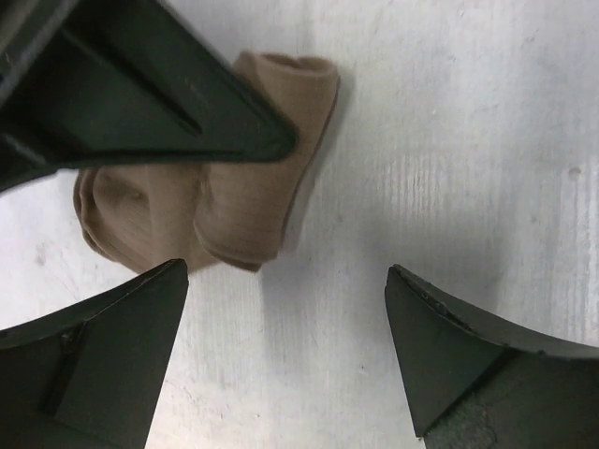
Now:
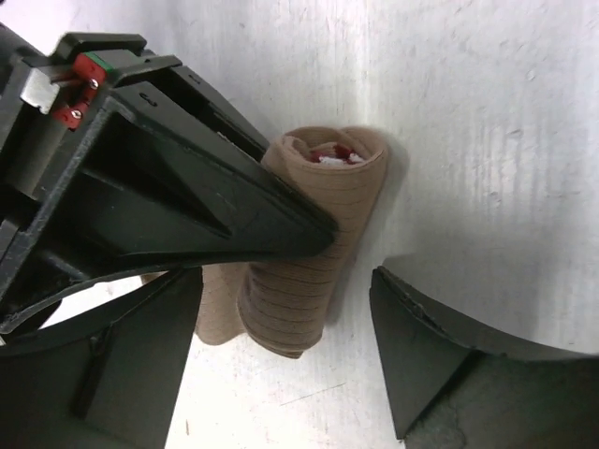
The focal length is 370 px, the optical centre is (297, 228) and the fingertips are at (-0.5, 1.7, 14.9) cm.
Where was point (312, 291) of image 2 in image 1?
[272, 200]
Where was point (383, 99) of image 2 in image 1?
[339, 37]
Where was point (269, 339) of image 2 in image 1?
[228, 248]
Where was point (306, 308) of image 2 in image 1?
[266, 217]
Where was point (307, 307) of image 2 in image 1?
[267, 216]
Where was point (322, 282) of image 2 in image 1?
[282, 192]
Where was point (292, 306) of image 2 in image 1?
[253, 214]
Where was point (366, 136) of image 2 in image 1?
[321, 62]
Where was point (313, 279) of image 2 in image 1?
[274, 187]
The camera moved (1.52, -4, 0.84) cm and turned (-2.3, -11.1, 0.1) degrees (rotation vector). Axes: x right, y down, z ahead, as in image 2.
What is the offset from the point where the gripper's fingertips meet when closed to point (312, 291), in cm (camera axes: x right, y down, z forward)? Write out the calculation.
Same point in image 1: (272, 200)
Lens distortion: small
Without the rotation = (272, 200) rotated by (2.3, 11.1, -0.1) degrees = (344, 185)
Parallax in y = 185 - 291 = -106 px
Pixels from centre = 185 - 228 = -43 px
Depth = (focal length · move down - pixels from centre · move ahead) / parallax = (370 · (-4) - (-43) · 0.84) / (-106) = (-1480 - (-36.12)) / (-106) = -1443.88 / (-106) = 13.6 cm
Right of the camera = (x - centre x) · depth / focal length = (312 - 297) · 13.6 / 370 = 0.6 cm
Down from the camera = (y - centre y) · depth / focal length = (291 - 228) · 13.6 / 370 = 2.3 cm
Offset = (right, down, depth) - fingertips = (0.6, 2.3, 13.6) - (-0.5, 1.7, 14.9) = (1.1, 0.6, -1.3) cm
Between the fingers? yes
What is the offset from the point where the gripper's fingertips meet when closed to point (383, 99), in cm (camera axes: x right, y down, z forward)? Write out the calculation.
Same point in image 1: (339, 37)
Lens distortion: small
Without the rotation = (339, 37) rotated by (2.3, 11.1, -0.1) degrees = (416, 9)
Parallax in y = 9 - 99 = -90 px
Pixels from centre = 9 - 228 = -219 px
Depth = (focal length · move down - pixels from centre · move ahead) / parallax = (370 · (-4) - (-219) · 0.84) / (-90) = (-1480 - (-183.96)) / (-90) = -1296.04 / (-90) = 14.4 cm
Right of the camera = (x - centre x) · depth / focal length = (383 - 297) · 14.4 / 370 = 3.3 cm
Down from the camera = (y - centre y) · depth / focal length = (99 - 228) · 14.4 / 370 = -5.0 cm
Offset = (right, down, depth) - fingertips = (3.3, -5.0, 14.4) - (-0.5, 1.7, 14.9) = (3.8, -6.7, -0.5) cm
Between the fingers? no
